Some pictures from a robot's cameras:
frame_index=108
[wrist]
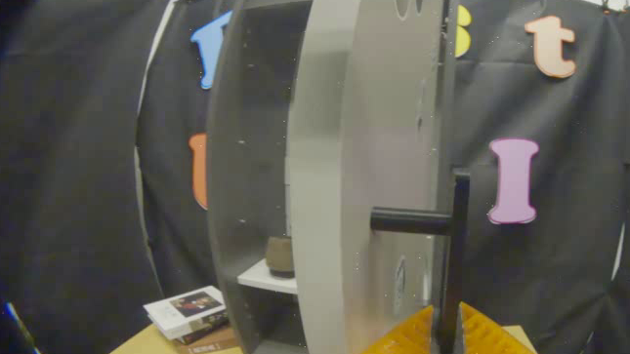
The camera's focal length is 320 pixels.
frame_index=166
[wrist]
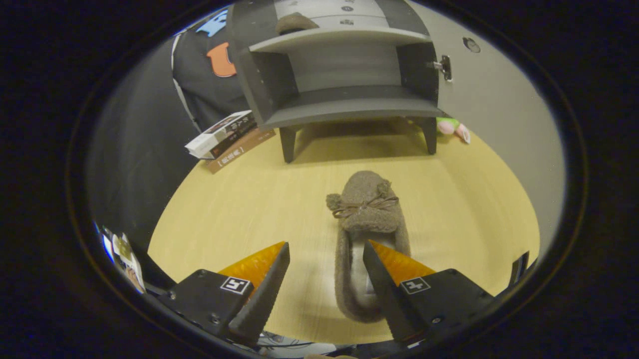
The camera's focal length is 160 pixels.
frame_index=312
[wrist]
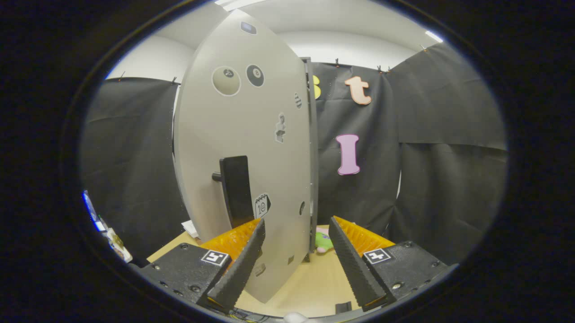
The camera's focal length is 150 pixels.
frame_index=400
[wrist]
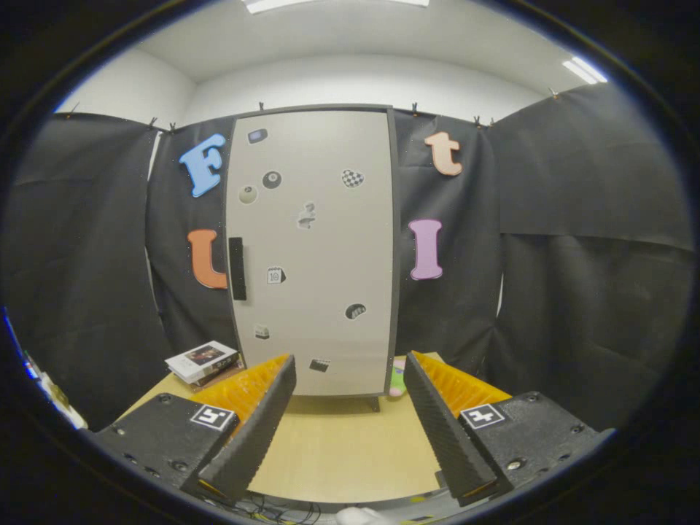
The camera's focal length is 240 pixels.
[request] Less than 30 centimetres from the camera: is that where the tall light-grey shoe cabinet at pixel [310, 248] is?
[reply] no
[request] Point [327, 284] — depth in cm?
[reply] 51.3 centimetres
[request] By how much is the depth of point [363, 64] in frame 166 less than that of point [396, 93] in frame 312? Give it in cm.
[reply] 36.0 centimetres
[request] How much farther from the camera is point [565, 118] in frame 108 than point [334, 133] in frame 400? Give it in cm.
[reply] 27.5 centimetres
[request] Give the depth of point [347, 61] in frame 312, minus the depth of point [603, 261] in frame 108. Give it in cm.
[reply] 14.1 centimetres
